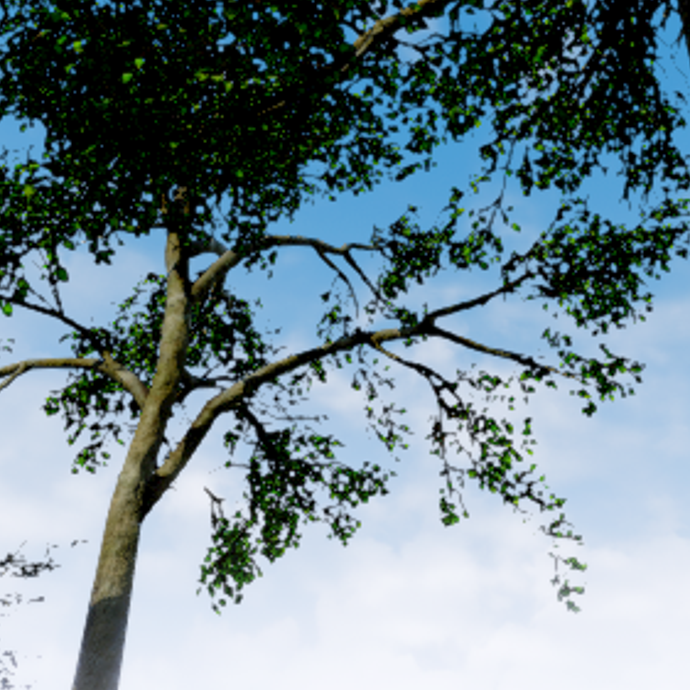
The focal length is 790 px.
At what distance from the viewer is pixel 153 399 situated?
23391 millimetres

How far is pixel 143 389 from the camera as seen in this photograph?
24669 millimetres

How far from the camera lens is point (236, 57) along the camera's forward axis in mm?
12560

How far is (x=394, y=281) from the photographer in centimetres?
3917

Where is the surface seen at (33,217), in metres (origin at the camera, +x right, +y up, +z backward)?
(-12.48, 5.53, -33.68)

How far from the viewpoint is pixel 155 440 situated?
22945 millimetres

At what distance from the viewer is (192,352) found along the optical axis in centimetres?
3433

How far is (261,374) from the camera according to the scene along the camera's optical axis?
2417cm

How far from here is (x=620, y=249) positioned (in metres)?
23.6

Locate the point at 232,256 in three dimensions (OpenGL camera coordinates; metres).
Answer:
(-3.77, 3.27, -27.88)

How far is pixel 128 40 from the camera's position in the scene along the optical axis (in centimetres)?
1379
